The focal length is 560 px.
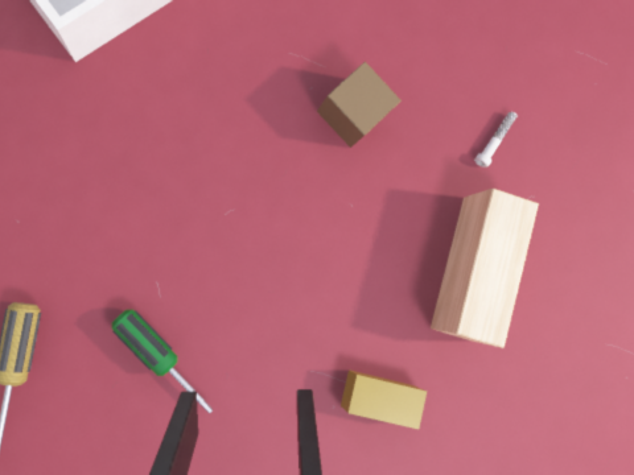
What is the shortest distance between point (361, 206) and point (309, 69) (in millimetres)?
123

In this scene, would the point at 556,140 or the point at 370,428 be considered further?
the point at 556,140

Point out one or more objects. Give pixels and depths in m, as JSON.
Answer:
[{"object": "block", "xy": [383, 399], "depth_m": 0.440}, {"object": "screwdriver", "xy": [149, 347], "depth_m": 0.409}, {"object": "bolt", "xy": [495, 140], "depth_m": 0.493}]

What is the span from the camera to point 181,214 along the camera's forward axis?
44.2 centimetres

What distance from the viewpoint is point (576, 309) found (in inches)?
19.96

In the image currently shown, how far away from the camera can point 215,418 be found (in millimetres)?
436

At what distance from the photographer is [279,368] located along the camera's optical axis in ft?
1.474

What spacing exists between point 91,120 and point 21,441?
24.8cm

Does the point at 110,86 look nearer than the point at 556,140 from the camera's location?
Yes

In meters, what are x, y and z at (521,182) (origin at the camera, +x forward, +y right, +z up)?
(0.506, 0.177, 0.048)

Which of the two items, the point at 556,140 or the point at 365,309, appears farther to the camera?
the point at 556,140

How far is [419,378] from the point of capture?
47.3 cm

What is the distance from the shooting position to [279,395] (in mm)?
448

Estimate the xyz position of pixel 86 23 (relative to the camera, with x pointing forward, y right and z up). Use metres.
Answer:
(0.396, -0.165, 0.154)

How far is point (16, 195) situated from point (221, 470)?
0.865 feet

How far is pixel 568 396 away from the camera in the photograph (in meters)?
0.499

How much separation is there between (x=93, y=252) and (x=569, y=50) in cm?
45.0

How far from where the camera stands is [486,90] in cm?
50.6
